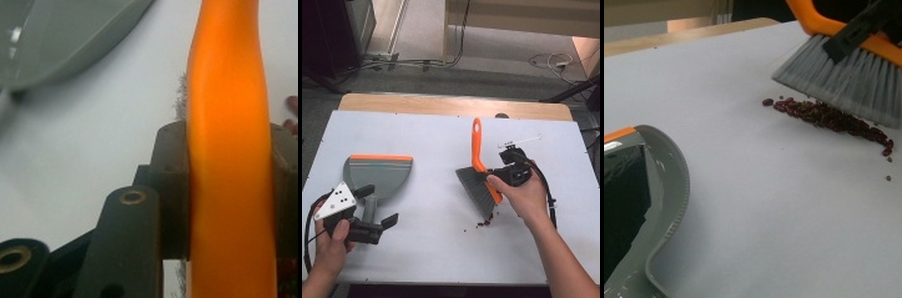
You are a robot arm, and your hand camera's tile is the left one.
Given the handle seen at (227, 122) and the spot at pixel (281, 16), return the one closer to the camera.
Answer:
It's the handle seen at (227, 122).
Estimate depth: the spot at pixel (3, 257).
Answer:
Estimated at 6.2 cm.
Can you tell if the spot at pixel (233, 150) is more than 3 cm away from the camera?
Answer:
Yes
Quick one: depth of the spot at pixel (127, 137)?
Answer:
Roughly 23.5 cm.
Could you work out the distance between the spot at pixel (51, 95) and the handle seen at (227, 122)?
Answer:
Roughly 25.8 cm in a straight line.
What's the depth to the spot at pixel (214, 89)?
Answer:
Looks like 6.9 cm.
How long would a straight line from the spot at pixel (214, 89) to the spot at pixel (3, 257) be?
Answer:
Estimated: 5.3 cm.
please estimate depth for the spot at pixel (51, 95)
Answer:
Roughly 30.0 cm from the viewpoint.
